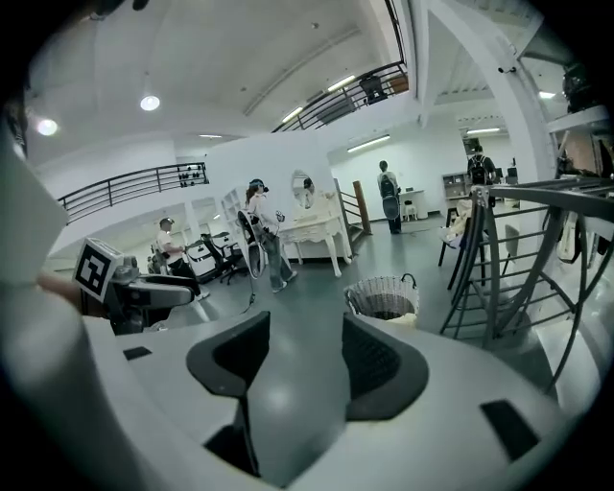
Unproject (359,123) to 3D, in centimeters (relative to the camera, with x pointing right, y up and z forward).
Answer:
(114.1, 269.1, 265.7)

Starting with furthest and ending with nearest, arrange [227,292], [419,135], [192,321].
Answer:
[419,135], [227,292], [192,321]

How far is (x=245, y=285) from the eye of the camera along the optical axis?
2.390 m

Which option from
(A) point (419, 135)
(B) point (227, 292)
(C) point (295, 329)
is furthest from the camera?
(A) point (419, 135)

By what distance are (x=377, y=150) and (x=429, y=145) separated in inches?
55.52

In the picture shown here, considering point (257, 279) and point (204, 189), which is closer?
point (257, 279)

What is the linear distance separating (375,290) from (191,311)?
8.707 ft

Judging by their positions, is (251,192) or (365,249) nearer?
(251,192)

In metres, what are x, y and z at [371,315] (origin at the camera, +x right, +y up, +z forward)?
(0.445, -0.521, 0.918)

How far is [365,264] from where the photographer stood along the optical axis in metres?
1.958

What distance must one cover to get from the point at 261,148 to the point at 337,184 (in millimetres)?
1531

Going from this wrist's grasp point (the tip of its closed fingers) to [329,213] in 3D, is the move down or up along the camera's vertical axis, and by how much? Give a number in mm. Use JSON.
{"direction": "up", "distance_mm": 455}

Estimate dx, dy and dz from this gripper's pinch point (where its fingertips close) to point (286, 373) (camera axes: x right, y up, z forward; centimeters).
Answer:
(-14.3, -82.2, 65.2)

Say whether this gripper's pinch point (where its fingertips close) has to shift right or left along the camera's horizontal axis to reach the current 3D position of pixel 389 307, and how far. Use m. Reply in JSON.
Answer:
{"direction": "right", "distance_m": 0.567}

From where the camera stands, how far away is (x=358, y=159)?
3.837 meters

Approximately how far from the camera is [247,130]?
4.993m

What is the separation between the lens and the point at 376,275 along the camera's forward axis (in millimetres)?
1596

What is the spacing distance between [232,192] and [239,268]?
1.670 meters

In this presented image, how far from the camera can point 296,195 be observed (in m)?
2.215

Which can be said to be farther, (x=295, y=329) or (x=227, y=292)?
(x=227, y=292)

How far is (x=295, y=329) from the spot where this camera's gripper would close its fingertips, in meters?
1.280

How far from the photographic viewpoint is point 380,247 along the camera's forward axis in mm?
2344

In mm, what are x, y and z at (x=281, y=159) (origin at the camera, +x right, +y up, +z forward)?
(-441, 1319, 2130)

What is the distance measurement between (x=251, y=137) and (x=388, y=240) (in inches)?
128.03

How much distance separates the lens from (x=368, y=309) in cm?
91.2

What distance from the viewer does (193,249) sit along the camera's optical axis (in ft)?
9.343

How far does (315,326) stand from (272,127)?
8059 millimetres
